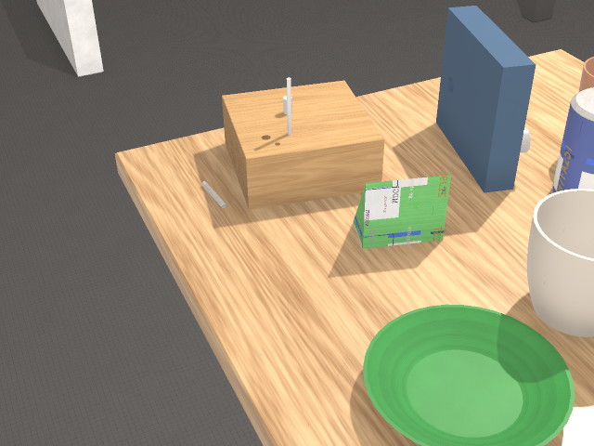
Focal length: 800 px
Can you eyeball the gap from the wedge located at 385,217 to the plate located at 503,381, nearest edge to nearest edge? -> Around 0.113 metres
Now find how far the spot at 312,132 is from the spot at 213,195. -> Around 0.122 metres
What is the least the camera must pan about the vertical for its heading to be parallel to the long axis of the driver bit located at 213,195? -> Around 30 degrees
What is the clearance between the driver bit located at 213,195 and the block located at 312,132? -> Around 0.021 metres
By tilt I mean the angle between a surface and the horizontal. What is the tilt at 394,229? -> Around 90 degrees
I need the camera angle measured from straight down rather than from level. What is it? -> Around 54 degrees
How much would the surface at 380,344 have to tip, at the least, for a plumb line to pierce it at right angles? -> Around 32 degrees
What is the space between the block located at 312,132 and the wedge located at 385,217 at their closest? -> Around 0.048 metres
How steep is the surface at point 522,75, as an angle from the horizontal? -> Around 90 degrees
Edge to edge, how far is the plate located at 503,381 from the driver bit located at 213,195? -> Around 0.248 metres
